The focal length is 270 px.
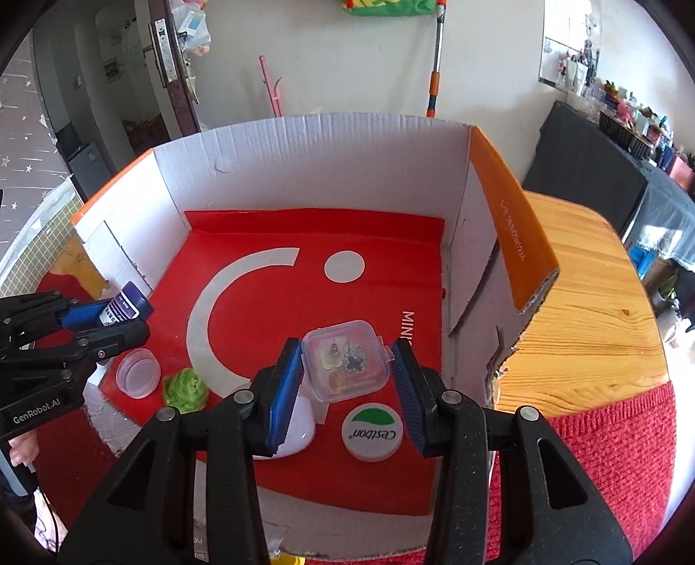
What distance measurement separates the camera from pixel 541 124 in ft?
2.63

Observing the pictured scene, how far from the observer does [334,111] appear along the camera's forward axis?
1.07m

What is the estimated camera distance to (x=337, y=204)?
0.22 m

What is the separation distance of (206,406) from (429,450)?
0.486 ft

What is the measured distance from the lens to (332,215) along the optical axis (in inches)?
8.81

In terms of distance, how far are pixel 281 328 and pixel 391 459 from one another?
115 millimetres

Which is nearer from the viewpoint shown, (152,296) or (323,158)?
(323,158)

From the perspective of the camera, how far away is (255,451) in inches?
2.41

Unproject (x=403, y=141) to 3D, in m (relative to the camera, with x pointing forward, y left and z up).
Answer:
(0.165, -0.040, 0.092)

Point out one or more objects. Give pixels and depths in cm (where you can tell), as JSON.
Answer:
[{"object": "box", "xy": [313, 156], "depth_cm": 18.9}, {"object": "clear case", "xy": [345, 361]}]

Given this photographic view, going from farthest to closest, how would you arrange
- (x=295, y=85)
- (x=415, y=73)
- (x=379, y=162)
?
(x=295, y=85) > (x=415, y=73) > (x=379, y=162)

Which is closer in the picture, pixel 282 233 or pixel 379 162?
pixel 379 162

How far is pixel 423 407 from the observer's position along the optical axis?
0.236ft

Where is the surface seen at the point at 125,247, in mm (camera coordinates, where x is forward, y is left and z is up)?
(181, 197, 26)

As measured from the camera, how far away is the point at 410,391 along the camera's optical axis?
0.272ft

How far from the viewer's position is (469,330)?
140 millimetres

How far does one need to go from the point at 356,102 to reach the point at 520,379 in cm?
121.0

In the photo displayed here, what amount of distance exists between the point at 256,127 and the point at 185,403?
199 millimetres
